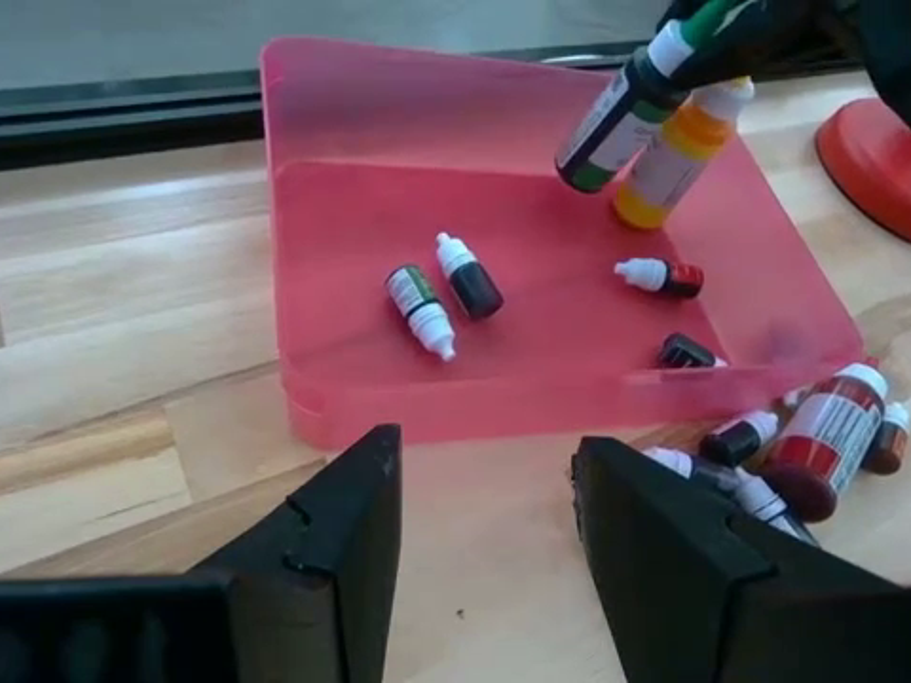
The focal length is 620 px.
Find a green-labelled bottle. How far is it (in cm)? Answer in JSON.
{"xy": [420, 310], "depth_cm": 27.7}
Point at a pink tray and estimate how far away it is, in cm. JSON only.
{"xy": [340, 247], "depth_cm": 30.9}
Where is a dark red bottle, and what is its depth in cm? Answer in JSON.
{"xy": [824, 431], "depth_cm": 28.1}
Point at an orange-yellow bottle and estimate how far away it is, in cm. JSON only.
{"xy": [676, 156], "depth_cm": 32.5}
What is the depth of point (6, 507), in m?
0.212
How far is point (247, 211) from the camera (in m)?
0.306
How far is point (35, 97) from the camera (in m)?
0.306
